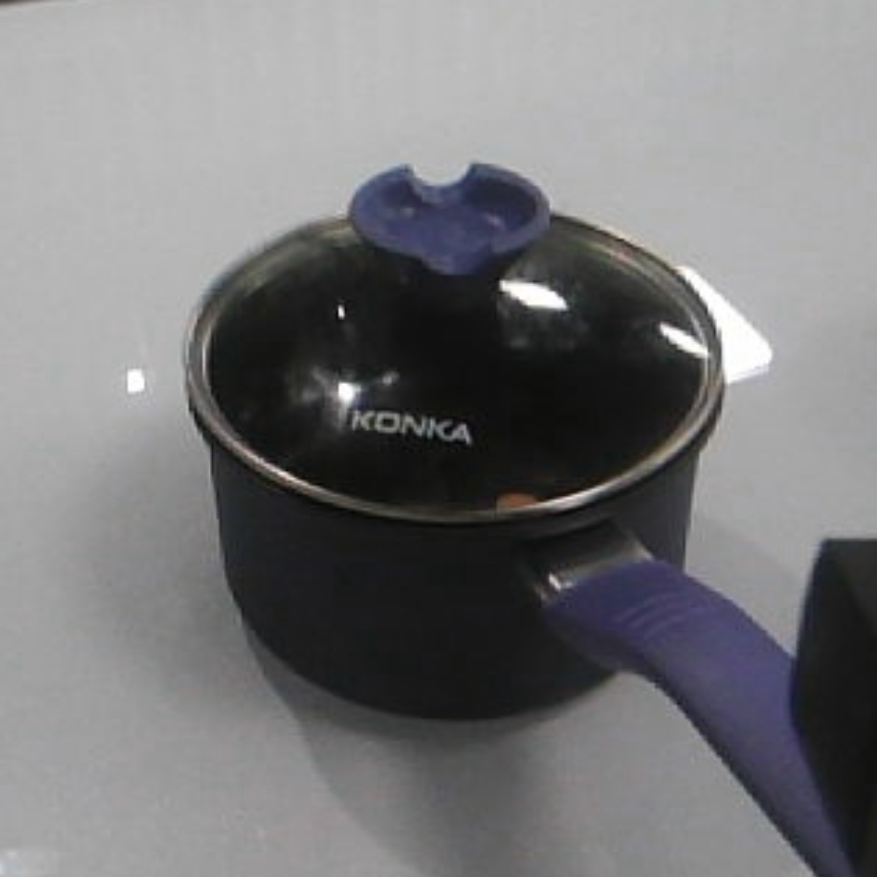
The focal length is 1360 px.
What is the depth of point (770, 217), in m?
0.665
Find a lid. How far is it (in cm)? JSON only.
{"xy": [453, 351], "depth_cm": 40.4}
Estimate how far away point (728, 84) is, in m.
0.793
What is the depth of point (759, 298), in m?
0.606
